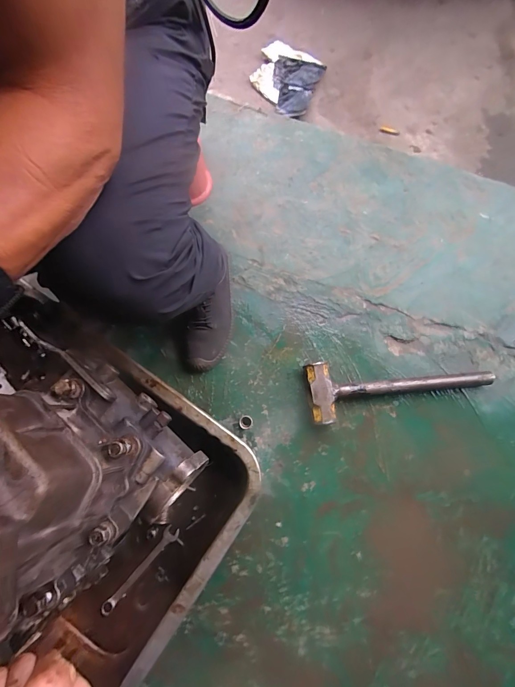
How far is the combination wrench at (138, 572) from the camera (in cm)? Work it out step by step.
Edge pixels: (179, 529), (107, 616)
True span across the line of sight ≈ 19.5 cm
Apparent span = √((179 - 107)² + (616 - 529)²) = 113 px
Focal length ≈ 320 px
Depth = focal length · true span / apparent span = 320 · 19.5 / 113 = 55.2 cm
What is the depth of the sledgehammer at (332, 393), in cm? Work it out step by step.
Edge pixels: (306, 379), (495, 379)
True span across the line of sight ≈ 35.8 cm
Apparent span = 495 - 306 = 189 px
Depth = focal length · true span / apparent span = 320 · 35.8 / 189 = 60.6 cm
